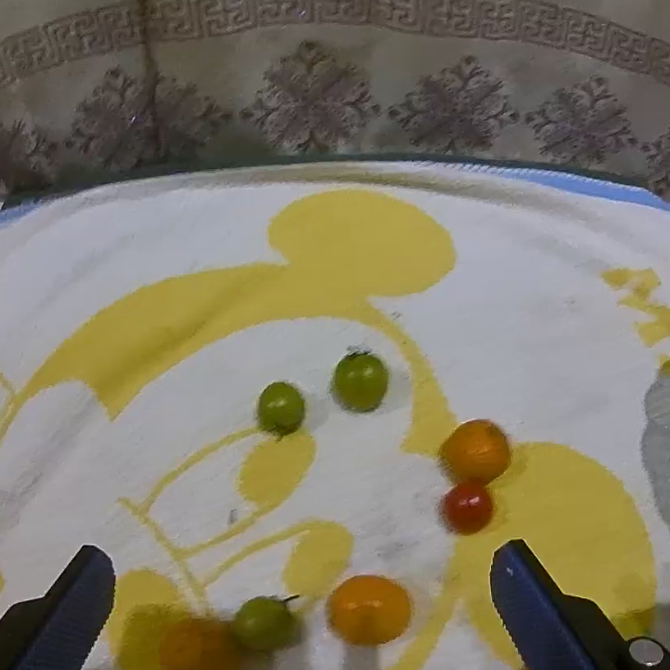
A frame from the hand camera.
Estimate the camera's range to the small green fruit. (in cm)
Approx. 23.6 cm.
Is the width of the red tomato above 6 cm? True or false?
False.
I need to know which is nearer the camera, the patterned curtain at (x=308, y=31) or the darker orange.
The darker orange.
Please give distance of the small green fruit at (x=263, y=622) from the patterned curtain. (in cm)
Approx. 47.7 cm.
